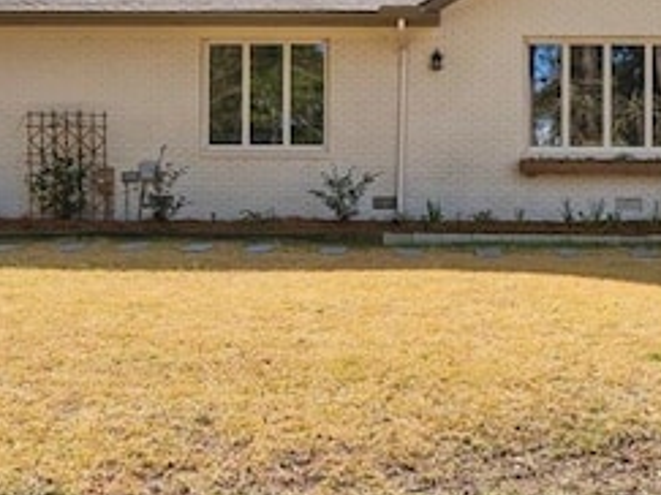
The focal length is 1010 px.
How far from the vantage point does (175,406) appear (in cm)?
460

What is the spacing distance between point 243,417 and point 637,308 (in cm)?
365

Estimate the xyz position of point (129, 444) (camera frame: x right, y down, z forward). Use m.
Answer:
(-0.81, 0.80, 4.06)

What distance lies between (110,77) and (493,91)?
5157 millimetres

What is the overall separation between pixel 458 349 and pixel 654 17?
9.19 m

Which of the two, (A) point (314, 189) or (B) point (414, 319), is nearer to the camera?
(B) point (414, 319)

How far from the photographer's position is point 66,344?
592 cm

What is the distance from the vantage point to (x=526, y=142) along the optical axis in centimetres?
1355

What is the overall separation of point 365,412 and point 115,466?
3.94 ft

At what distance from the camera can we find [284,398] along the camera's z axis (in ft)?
15.5

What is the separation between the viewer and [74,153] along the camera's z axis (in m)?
13.8

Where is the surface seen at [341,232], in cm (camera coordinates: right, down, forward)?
(14, -17, 1266)

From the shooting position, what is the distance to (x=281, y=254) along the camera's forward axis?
10844 mm

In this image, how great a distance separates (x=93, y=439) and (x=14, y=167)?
34.4 feet

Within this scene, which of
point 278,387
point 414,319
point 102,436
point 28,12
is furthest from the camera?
point 28,12

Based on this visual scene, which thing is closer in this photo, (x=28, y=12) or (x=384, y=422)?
(x=384, y=422)

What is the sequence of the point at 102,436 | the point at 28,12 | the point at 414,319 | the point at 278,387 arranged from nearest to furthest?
the point at 102,436 < the point at 278,387 < the point at 414,319 < the point at 28,12

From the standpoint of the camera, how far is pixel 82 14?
13362 mm

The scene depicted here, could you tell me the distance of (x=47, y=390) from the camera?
16.0 ft

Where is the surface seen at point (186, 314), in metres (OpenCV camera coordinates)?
(-0.99, 0.47, 6.93)

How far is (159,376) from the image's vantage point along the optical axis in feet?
16.9

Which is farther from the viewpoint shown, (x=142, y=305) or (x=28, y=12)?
(x=28, y=12)

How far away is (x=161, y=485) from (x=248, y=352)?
6.90ft
